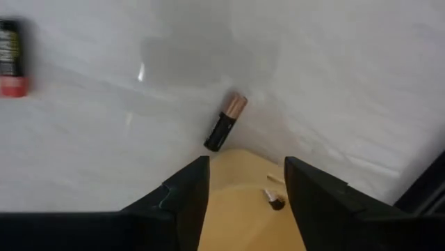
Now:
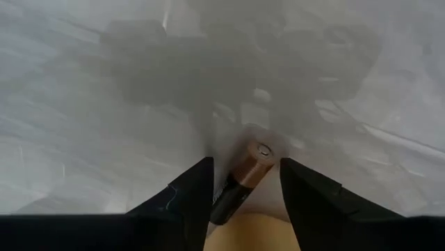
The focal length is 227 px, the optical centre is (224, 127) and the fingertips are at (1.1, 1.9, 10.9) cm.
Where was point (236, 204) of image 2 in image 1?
[224, 131]
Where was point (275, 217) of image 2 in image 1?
[251, 152]
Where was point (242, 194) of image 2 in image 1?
[227, 123]
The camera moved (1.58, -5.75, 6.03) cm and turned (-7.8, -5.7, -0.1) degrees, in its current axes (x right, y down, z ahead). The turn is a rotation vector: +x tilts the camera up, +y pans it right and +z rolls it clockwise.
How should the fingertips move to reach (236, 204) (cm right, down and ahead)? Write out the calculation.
Match in image 1: (224, 131)
Lens distortion: small
Without the rotation = (224, 131) rotated by (7.8, 5.7, 0.1) degrees = (247, 100)
Disparity in y = 100 − 204 = -104 px
Pixels from centre = 100 − 127 = -27 px
Depth = (focal length × move down − pixels from centre × move ahead) / disparity = (227 × (-5.75) − (-27) × 6.03) / (-104) = (-1305.25 − (-162.81)) / (-104) = -1142.44 / (-104) = 11.0 cm
Right of the camera = (x − centre x) × depth / focal length = (236 − 224) × 11.0 / 227 = 0.6 cm
Down from the camera = (y − centre y) × depth / focal length = (204 − 127) × 11.0 / 227 = 3.7 cm
From the fingertips = (right, down, depth) − fingertips = (0.6, 3.7, 11.0) − (1.1, 1.9, 10.9) = (-0.5, 1.8, 0.1) cm
Would the fingertips close on that exact spot? no
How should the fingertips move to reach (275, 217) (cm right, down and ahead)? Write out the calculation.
Match in image 1: (251, 152)
Lens distortion: small
Without the rotation = (251, 152) rotated by (7.8, 5.7, 0.1) degrees = (274, 121)
Disparity in y = 121 − 217 = -96 px
Pixels from centre = 121 − 127 = -6 px
Depth = (focal length × move down − pixels from centre × move ahead) / disparity = (227 × (-5.75) − (-6) × 6.03) / (-96) = (-1305.25 − (-36.18)) / (-96) = -1269.07 / (-96) = 13.2 cm
Right of the camera = (x − centre x) × depth / focal length = (275 − 224) × 13.2 / 227 = 3.0 cm
Down from the camera = (y − centre y) × depth / focal length = (217 − 127) × 13.2 / 227 = 5.2 cm
From the fingertips = (right, down, depth) − fingertips = (3.0, 5.2, 13.2) − (1.1, 1.9, 10.9) = (1.9, 3.3, 2.3) cm
Would the fingertips close on that exact spot? no
